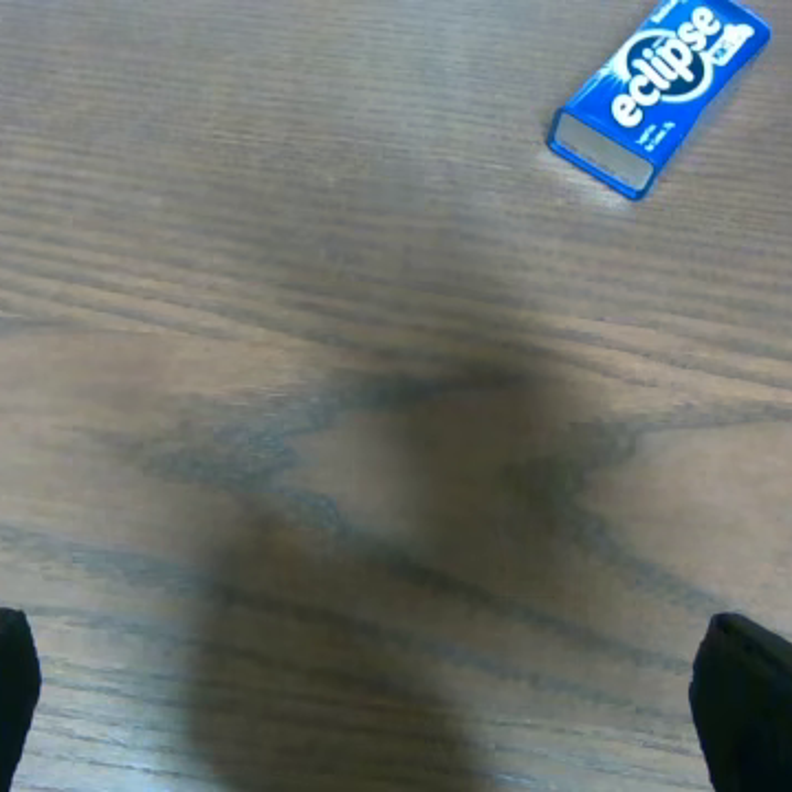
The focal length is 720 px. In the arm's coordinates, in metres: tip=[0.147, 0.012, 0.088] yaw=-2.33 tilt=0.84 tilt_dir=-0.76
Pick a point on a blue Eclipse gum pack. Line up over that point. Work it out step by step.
Blue Eclipse gum pack: pixel (621, 128)
Where the gripper would land: (354, 667)
Error right in the image ~ 0.083 m
Error up in the image ~ 0.160 m
Image right, in the arm's axes = (cos(yaw), sin(yaw)) = (cos(-2.33), sin(-2.33)) = (-0.688, -0.725)
Image up, in the arm's axes = (-sin(yaw), cos(yaw)) = (0.725, -0.688)
Move = error right * image right + error up * image up = 0.083 * (-0.688, -0.725) + 0.160 * (0.725, -0.688) = (0.059, -0.170) m
New position = tip + move = (0.147, 0.012) + (0.059, -0.170) = (0.206, -0.158) m
Distance to move = sqrt(0.059**2 + (-0.170)**2) = 0.180 m
Lined up already (within 0.02 m)? 0.180 >= 0.02, so no
